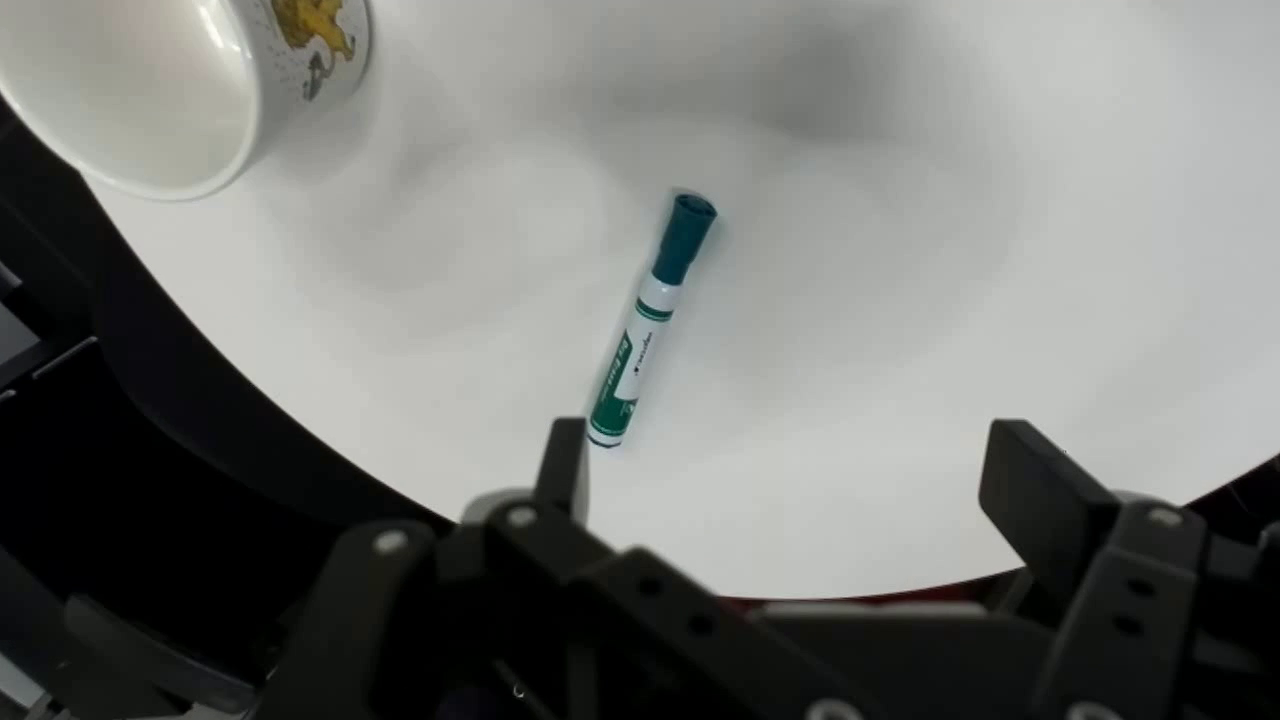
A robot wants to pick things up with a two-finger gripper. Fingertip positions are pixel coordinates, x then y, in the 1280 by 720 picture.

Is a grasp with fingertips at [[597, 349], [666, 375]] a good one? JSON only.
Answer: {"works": true}

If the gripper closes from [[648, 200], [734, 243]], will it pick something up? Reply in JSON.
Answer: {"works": false, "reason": "off_balance"}

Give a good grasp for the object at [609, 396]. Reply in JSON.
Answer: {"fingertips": [[605, 316], [686, 348]]}

